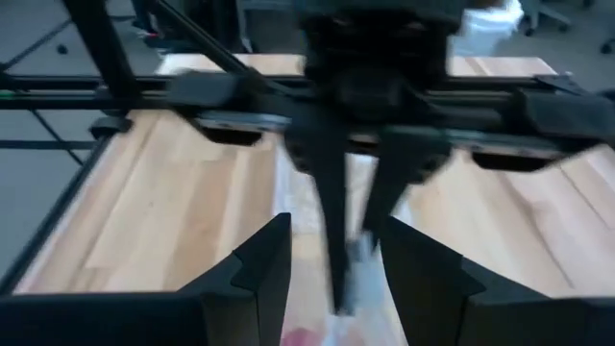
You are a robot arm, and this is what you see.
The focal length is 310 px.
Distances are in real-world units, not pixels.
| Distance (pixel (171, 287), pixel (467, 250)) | 0.305 metres. |
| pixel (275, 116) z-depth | 0.151 metres. |
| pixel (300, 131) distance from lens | 0.132 metres. |
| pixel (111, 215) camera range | 0.355 metres. |
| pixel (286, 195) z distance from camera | 0.378 metres. |
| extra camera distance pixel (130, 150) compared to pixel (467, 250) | 0.098 metres. |
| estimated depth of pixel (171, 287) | 0.299 metres. |
